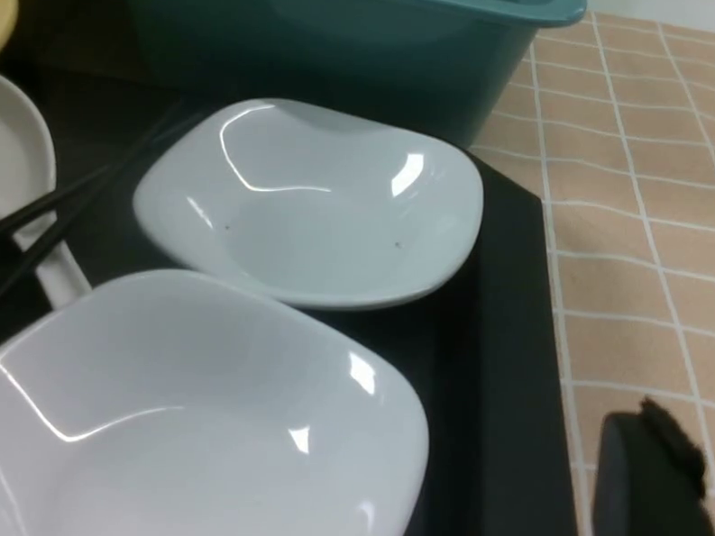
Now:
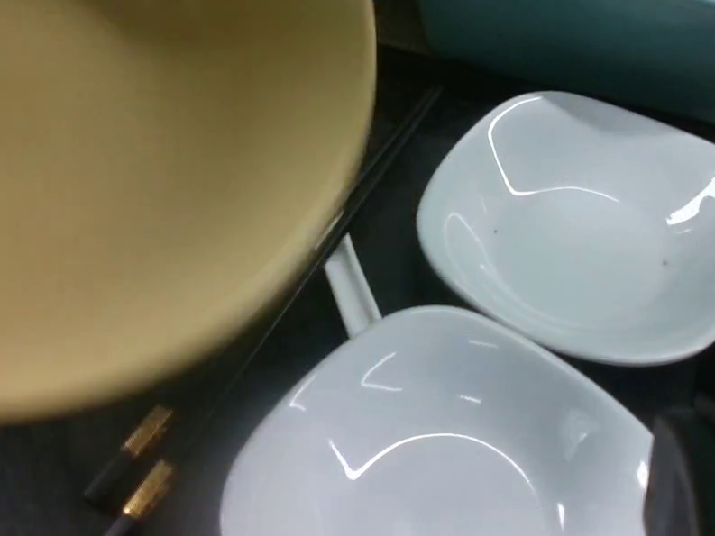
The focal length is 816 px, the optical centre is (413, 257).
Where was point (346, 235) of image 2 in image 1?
[62, 241]
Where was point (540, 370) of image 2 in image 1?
[274, 317]
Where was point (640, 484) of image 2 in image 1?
[385, 407]
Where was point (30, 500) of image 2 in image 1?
out of view
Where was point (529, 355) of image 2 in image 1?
[262, 304]
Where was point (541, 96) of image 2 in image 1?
[270, 104]
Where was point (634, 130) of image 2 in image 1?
[356, 128]
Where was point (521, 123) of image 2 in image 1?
[253, 126]
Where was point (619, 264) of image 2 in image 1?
[355, 246]
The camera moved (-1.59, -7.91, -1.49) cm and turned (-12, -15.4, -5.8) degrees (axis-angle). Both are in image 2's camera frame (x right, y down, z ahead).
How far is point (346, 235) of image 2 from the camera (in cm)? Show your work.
Same point in image 1: (62, 241)
Lens distortion: small
Without the rotation = (62, 241) rotated by (12, 15.4, 5.8) degrees = (306, 50)
Shift in y = 50 - 235 = -185 px
Pixels from centre = 50 - 257 = -207 px
Depth = (focal length · move down - pixels from centre · move ahead) / shift = (816 · (-7.91) - (-207) · (-1.49)) / (-185) = (-6454.56 - 308.43) / (-185) = -6762.99 / (-185) = 36.6 cm
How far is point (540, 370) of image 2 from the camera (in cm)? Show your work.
Same point in image 1: (274, 317)
Lens distortion: small
Without the rotation = (274, 317) rotated by (12, 15.4, 5.8) degrees = (499, 142)
Shift in y = 142 - 370 = -228 px
Pixels from centre = 142 - 257 = -115 px
Depth = (focal length · move down - pixels from centre · move ahead) / shift = (816 · (-7.91) - (-115) · (-1.49)) / (-228) = (-6454.56 - 171.35) / (-228) = -6625.91 / (-228) = 29.1 cm
